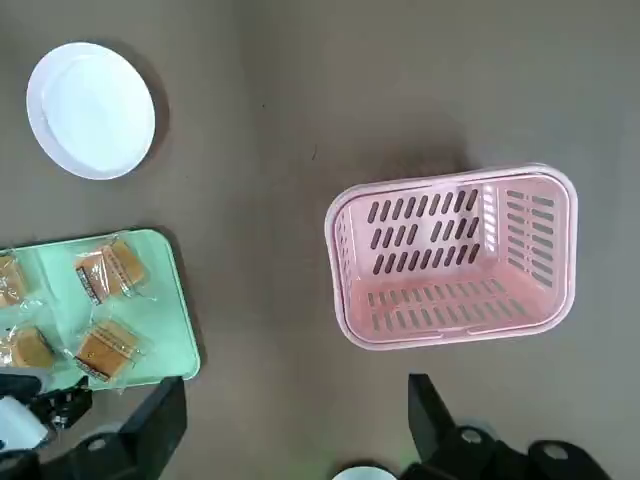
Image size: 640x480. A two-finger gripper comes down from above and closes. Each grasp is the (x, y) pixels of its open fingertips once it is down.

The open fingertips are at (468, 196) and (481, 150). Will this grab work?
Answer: Yes

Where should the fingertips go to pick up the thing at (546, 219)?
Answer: [[438, 153], [442, 203]]

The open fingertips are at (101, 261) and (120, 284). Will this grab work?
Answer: No

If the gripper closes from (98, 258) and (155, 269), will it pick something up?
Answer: No

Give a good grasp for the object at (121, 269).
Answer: [[93, 248], [128, 296]]

